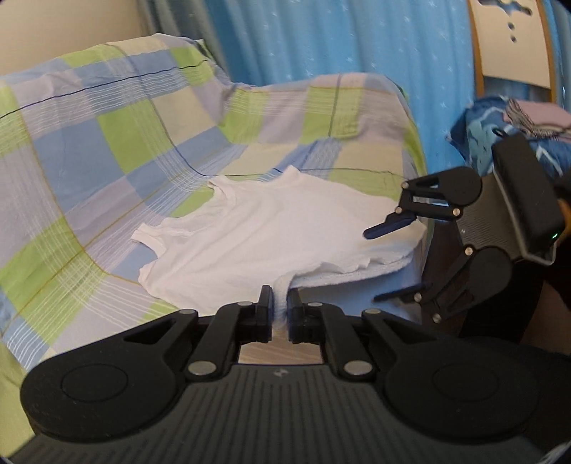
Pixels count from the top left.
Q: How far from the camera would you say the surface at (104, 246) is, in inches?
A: About 15.3 inches from the camera.
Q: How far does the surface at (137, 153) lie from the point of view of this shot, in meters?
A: 0.497 meters from the camera.
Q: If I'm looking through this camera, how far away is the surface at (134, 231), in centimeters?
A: Its depth is about 44.1 centimeters.
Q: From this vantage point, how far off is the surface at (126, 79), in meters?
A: Somewhere near 0.466 meters.
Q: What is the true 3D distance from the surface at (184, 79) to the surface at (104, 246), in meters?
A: Straight line: 0.510 meters.
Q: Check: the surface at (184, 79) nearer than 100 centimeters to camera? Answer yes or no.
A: yes
